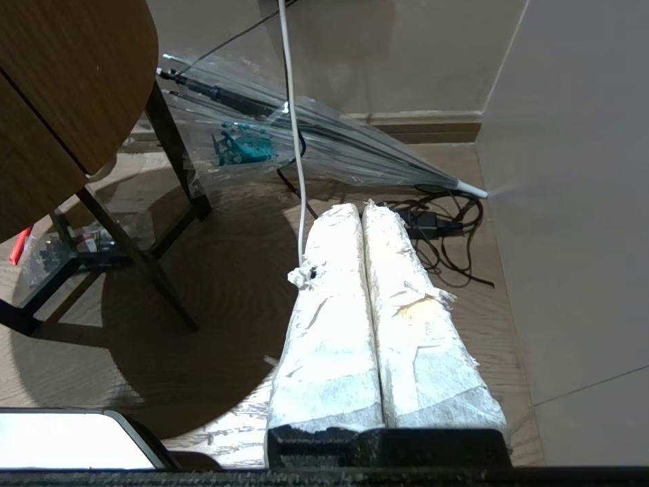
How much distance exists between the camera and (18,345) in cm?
72.9

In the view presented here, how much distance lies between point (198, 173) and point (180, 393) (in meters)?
0.36

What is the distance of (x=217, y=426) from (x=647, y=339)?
56.9 cm

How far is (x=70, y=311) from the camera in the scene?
75.4 centimetres

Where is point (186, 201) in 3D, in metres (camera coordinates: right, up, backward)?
(-0.275, 0.082, -0.865)

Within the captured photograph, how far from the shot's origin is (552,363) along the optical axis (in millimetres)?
600

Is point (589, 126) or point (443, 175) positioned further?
point (443, 175)

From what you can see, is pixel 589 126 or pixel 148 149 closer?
pixel 589 126

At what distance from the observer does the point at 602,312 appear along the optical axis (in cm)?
48.2

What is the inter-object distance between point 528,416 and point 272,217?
541mm

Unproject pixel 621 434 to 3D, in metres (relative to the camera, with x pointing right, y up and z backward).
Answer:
(0.312, -0.201, -0.456)

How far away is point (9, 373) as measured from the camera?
0.71 m

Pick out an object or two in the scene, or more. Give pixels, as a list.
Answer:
- clear umbrella (326,143)

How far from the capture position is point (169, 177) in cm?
89.3

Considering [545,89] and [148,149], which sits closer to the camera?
[545,89]

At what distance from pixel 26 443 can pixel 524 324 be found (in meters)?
0.66

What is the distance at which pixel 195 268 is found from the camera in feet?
2.58

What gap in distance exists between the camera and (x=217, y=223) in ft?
2.71
